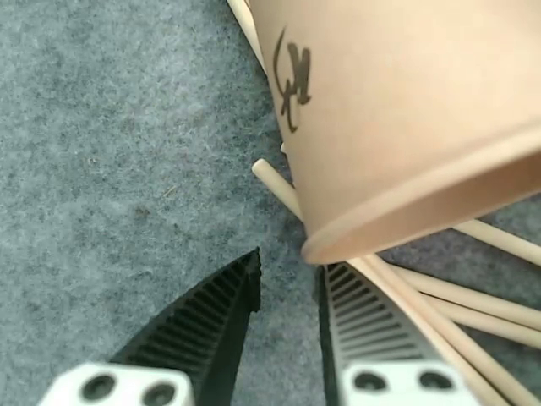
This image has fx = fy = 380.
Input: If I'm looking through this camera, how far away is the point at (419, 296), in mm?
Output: 119 millimetres
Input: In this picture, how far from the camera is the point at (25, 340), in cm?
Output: 14.8 centimetres
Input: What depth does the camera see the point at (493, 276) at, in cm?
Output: 12.2 centimetres
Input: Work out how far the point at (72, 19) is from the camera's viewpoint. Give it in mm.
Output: 155 millimetres
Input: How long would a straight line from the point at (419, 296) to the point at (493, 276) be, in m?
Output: 0.026 metres
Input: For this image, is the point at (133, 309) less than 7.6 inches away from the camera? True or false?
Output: true
